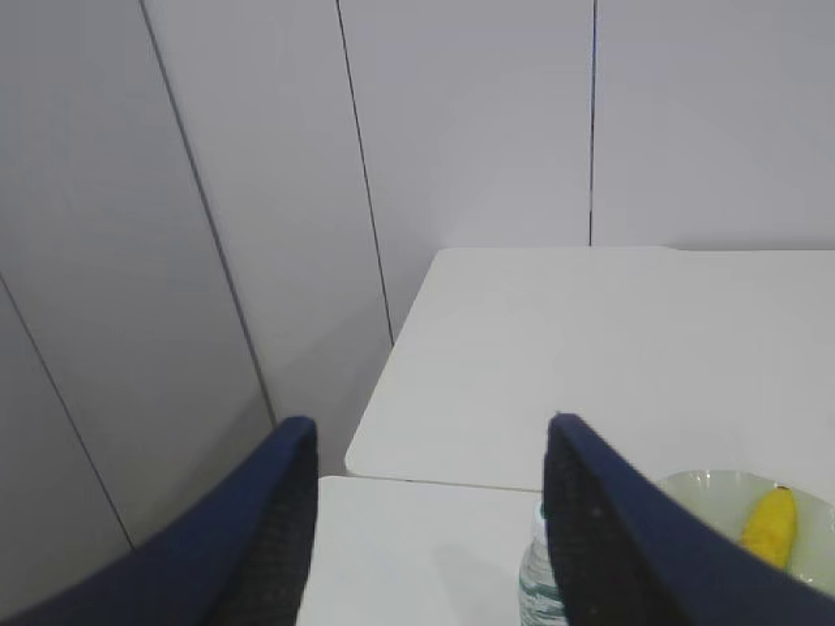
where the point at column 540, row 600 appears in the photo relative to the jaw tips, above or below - Below
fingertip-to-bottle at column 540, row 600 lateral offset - Right by 3.1 in
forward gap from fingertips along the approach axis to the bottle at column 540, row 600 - 9.0 in
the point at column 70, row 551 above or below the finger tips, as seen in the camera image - Below
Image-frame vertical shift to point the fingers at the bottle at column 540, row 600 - Down
